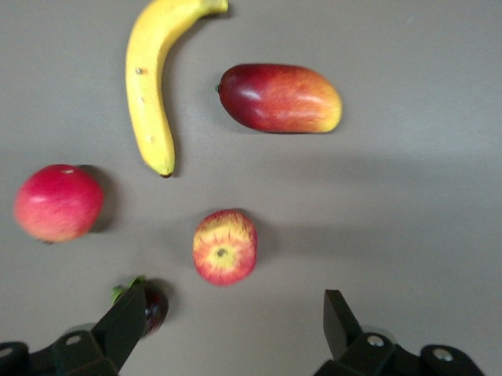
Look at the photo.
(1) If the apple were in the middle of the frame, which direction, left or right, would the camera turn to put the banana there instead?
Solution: Left
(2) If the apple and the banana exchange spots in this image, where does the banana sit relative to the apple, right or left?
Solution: Right
